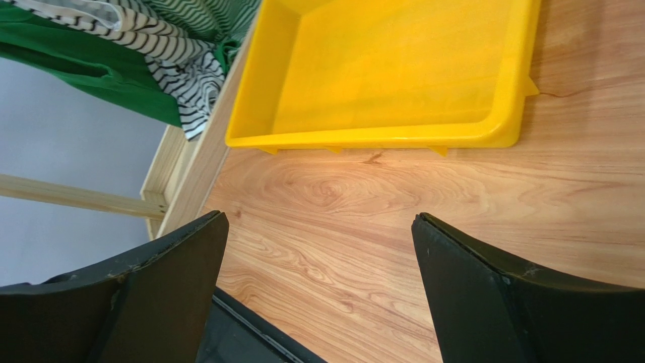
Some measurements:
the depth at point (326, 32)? 446 millimeters or so.
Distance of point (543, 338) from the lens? That's 62 millimeters.
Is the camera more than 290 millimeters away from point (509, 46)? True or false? False.
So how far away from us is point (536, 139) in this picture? Looks like 225 millimeters.
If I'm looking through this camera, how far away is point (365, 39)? Somewhere near 382 millimeters.
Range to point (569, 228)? The depth is 200 millimeters.
